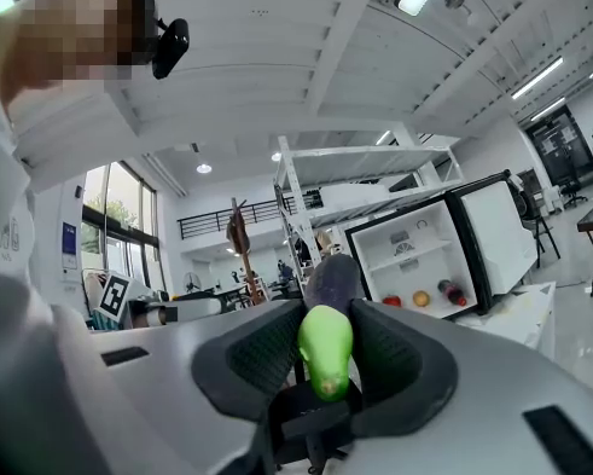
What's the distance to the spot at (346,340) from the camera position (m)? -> Its depth is about 0.093 metres.
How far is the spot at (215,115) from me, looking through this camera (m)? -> It's roughly 1.636 metres from the lens.
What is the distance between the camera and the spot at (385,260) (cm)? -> Maybe 79.7 centimetres.
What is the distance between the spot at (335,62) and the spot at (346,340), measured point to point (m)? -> Estimated: 1.904 metres.
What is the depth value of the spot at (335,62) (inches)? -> That's 44.6 inches.
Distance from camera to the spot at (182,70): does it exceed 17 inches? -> Yes.
